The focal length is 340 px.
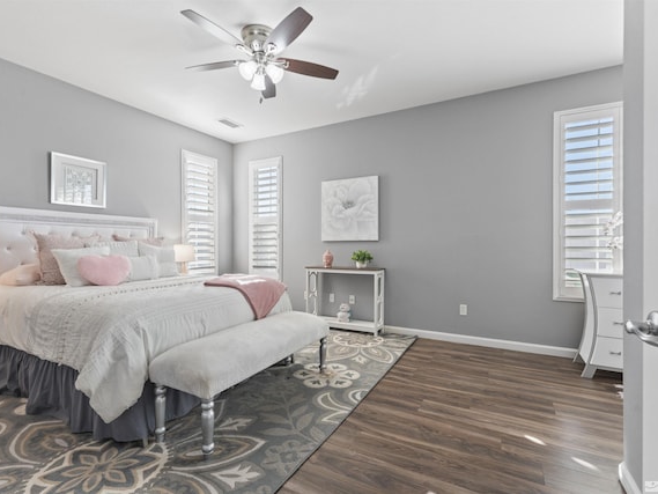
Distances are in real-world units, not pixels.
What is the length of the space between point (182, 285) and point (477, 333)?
3134 millimetres

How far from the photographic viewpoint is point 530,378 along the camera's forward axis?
9.65 ft

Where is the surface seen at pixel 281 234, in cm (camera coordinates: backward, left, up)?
(-516, 72, 19)

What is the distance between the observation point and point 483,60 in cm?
316

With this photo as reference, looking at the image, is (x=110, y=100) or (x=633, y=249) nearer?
(x=633, y=249)

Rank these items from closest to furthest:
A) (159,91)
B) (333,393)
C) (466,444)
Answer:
(466,444) < (333,393) < (159,91)

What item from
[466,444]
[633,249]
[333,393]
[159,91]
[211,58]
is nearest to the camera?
[633,249]

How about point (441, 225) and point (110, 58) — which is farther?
point (441, 225)

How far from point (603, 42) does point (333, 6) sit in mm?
2294

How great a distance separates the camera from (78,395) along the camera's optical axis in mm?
2042

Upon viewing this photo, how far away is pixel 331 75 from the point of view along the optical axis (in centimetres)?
272

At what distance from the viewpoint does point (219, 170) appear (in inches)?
209

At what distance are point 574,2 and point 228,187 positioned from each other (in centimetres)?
460

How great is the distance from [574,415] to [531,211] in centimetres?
203

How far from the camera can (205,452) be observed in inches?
72.2

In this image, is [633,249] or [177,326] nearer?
[633,249]

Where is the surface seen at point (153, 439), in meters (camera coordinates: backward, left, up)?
(-2.00, 1.04, -1.14)

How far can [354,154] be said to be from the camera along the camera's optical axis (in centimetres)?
460

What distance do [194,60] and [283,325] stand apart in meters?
2.53

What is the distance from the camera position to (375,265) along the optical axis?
4.50 meters

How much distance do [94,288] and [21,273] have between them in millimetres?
819

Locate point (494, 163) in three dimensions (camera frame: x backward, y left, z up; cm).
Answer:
(-378, -181, 91)

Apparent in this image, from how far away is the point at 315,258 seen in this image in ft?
16.1
